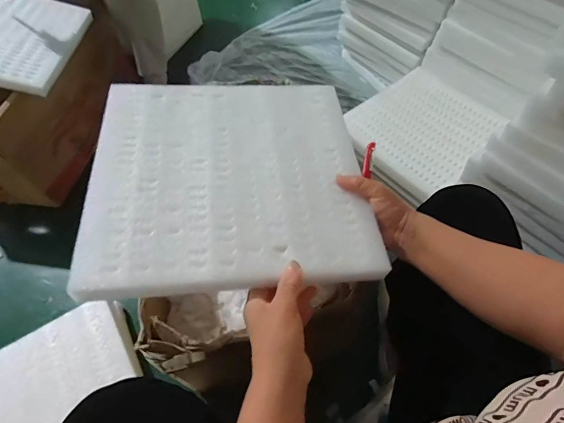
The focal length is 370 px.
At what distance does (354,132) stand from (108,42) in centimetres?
101.0

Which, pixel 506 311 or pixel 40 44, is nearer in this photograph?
pixel 506 311

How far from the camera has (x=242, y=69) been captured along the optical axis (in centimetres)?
138.2

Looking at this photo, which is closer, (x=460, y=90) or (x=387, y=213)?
(x=387, y=213)

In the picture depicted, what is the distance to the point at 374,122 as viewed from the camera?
974 mm

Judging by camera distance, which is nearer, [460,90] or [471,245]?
[471,245]

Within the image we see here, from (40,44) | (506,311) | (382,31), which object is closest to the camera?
(506,311)

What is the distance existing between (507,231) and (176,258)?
0.449 meters

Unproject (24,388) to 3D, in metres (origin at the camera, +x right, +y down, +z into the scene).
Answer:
(-0.529, 0.363, 0.758)

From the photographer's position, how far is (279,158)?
504 millimetres

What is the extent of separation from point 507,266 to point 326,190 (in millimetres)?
225

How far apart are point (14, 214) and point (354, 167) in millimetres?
1066

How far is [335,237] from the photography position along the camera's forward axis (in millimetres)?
438

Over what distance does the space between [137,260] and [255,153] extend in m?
0.206

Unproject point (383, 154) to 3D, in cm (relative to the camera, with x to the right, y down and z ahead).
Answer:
(24.5, -13.9, 89.6)

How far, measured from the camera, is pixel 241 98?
22.06 inches

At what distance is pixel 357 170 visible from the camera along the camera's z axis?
50.3cm

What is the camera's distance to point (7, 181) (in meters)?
1.004

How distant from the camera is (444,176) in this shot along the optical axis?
33.67 inches

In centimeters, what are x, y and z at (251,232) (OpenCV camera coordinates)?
(-3.5, 2.5, 42.9)

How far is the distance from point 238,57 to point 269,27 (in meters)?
0.251

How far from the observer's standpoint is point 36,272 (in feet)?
3.196

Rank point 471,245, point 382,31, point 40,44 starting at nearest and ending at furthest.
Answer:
point 471,245, point 40,44, point 382,31
